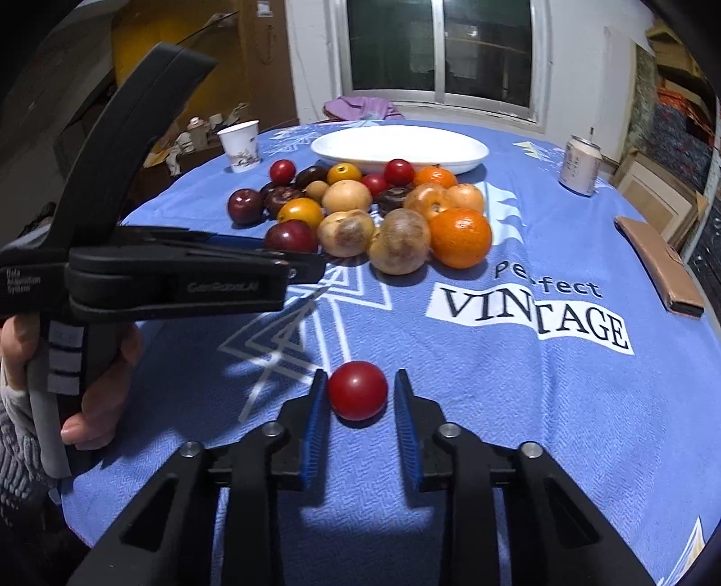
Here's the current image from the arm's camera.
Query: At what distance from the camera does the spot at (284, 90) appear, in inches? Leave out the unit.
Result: 44.2
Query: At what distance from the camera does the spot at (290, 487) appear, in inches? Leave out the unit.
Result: 2.4
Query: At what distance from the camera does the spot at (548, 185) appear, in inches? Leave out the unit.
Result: 12.7
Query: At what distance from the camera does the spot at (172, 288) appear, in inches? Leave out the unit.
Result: 2.8
